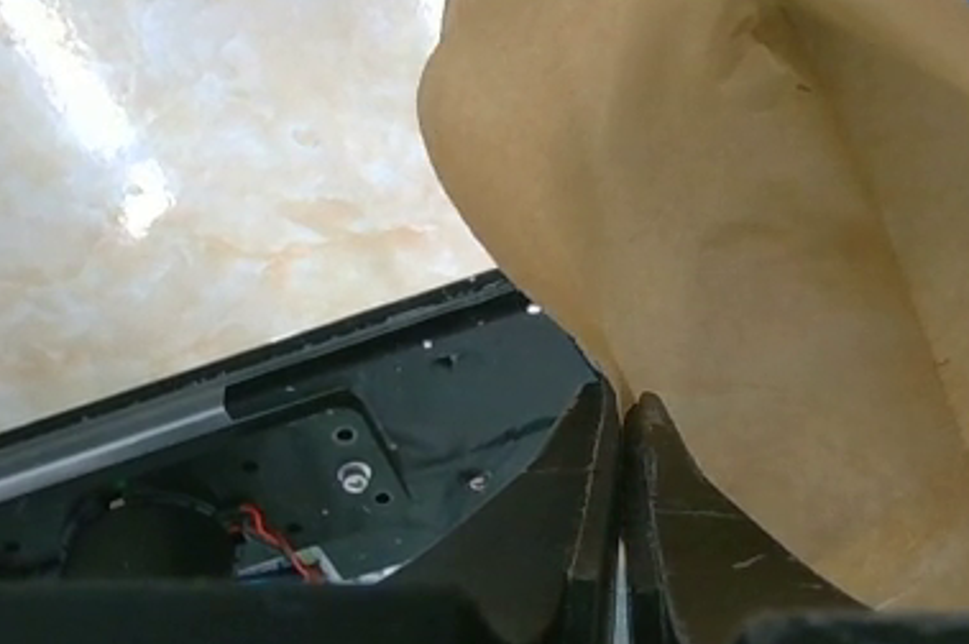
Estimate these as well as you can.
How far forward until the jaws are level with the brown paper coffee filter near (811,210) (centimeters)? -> Roughly 4 centimeters.
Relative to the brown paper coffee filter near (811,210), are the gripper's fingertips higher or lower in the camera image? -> The gripper's fingertips are lower in the camera image.
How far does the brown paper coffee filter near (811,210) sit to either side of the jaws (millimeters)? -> 32 millimeters right or so.
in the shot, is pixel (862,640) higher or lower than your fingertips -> In the shot, pixel (862,640) appears lower than the fingertips.
